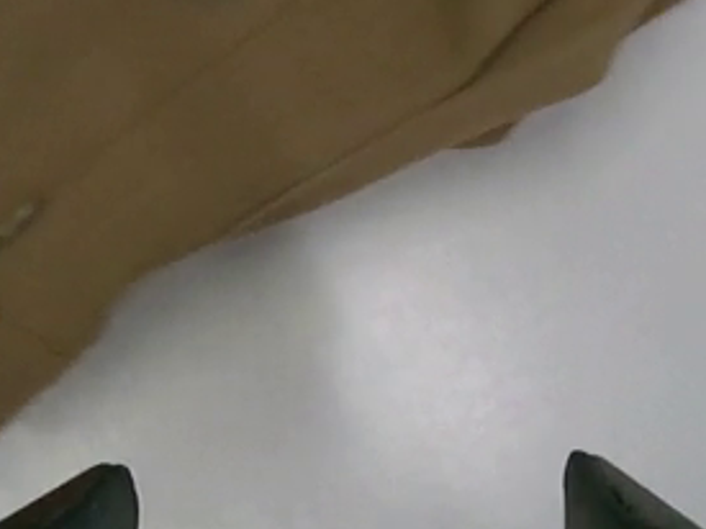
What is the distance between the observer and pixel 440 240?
289 mm

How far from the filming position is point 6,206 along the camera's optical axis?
0.802ft

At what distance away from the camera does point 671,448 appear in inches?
11.82

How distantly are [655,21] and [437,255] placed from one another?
0.297 ft

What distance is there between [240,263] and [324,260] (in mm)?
24

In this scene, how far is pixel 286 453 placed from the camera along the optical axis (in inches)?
11.36

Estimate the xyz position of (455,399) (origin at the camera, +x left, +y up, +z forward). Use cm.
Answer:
(-3.0, -3.9, 29.3)

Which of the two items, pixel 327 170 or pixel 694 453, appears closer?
pixel 327 170

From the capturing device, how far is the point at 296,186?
240 mm

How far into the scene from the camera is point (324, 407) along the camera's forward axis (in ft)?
0.948

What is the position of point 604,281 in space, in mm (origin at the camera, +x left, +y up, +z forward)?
(-73, -5, 295)

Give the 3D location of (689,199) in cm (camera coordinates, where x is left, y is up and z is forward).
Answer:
(-9.8, 1.9, 29.6)

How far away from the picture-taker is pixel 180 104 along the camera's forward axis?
9.64 inches

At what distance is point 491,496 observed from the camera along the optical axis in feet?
0.970

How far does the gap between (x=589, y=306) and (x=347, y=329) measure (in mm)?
71

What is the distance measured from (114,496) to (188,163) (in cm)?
12.0

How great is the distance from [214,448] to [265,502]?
0.022 metres

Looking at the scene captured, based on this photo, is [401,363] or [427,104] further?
[401,363]

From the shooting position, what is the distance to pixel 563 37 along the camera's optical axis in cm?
23.4
